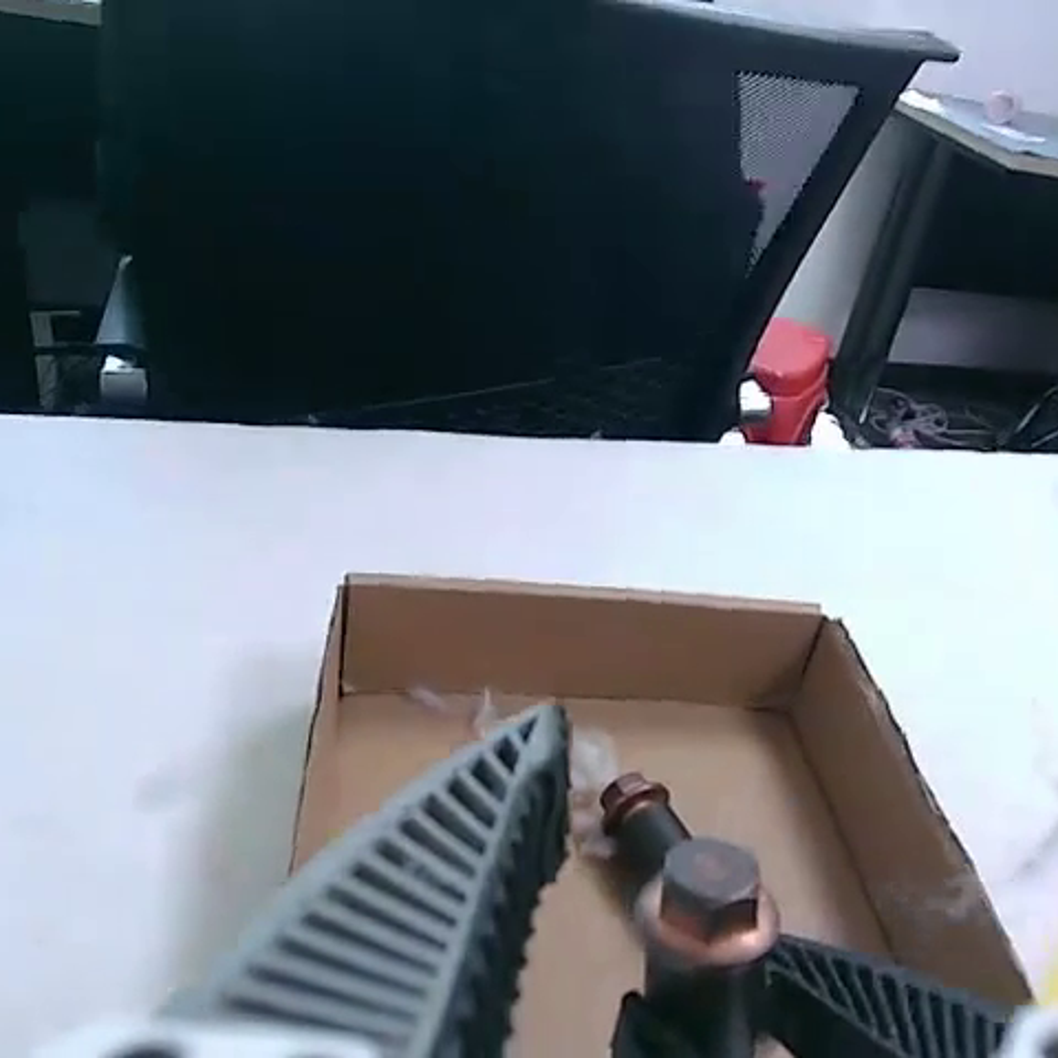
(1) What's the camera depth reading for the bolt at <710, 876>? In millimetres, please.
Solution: Roughly 139mm.
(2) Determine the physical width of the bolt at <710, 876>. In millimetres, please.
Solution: Roughly 13mm.
